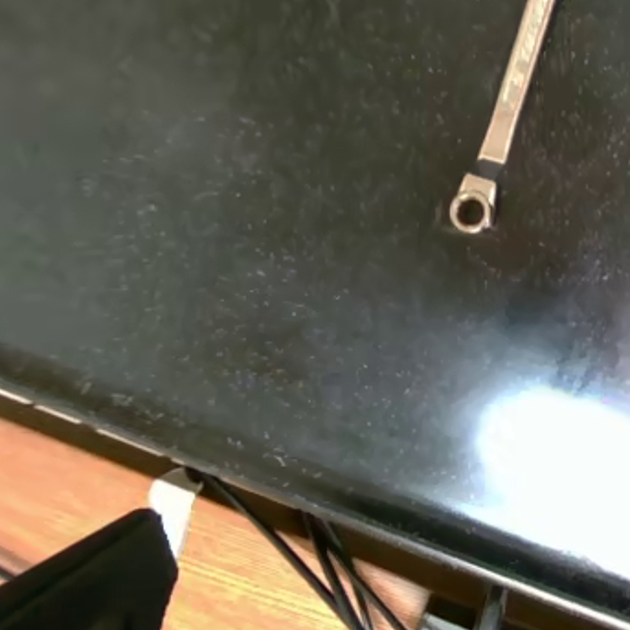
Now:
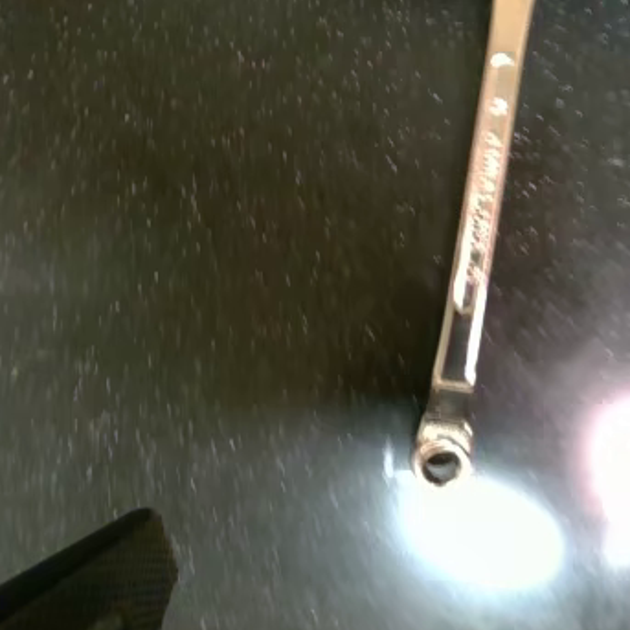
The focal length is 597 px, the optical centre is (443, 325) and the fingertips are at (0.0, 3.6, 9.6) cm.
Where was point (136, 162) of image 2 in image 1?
out of view
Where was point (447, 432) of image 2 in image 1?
[479, 188]
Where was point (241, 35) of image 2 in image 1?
out of view
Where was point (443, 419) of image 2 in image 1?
[479, 180]
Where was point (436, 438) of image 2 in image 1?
[470, 191]
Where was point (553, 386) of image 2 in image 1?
[568, 178]
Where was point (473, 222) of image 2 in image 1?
[524, 37]
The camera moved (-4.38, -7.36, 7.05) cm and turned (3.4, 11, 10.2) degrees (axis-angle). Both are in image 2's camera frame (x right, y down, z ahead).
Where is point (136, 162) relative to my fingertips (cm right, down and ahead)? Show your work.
Match in image 1: out of view, so can't triangulate
Estimated depth ~ 19.5 cm
Right of the camera = (x - centre x) * depth / focal length = (136 - 443) * 19.5 / 597 = -10.0 cm
Down from the camera = (y - centre y) * depth / focal length = (162 - 325) * 19.5 / 597 = -5.3 cm
Offset = (right, down, depth) - fingertips = (-10.0, -5.3, 19.5) - (0.0, 3.6, 9.6) = (-10.0, -8.9, 9.9) cm
Between the fingers? no
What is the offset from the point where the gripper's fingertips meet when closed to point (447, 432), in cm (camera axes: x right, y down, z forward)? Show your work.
Match in image 1: (479, 188)
Lens distortion: small
Without the rotation = (479, 188) rotated by (-3.4, -11, -10.2) degrees = (343, 230)
Disparity in y = 230 - 432 = -202 px
Pixels from centre = 230 - 325 = -95 px
Depth = (focal length * move down - pixels from centre * move ahead) / disparity = (597 * (-7.36) - (-95) * 7.05) / (-202) = (-4393.92 - (-669.75)) / (-202) = -3724.17 / (-202) = 18.4 cm
Right of the camera = (x - centre x) * depth / focal length = (447 - 443) * 18.4 / 597 = 0.1 cm
Down from the camera = (y - centre y) * depth / focal length = (432 - 325) * 18.4 / 597 = 3.3 cm
Offset = (right, down, depth) - fingertips = (0.1, 3.3, 18.4) - (0.0, 3.6, 9.6) = (0.1, -0.3, 8.8) cm
Between the fingers? no
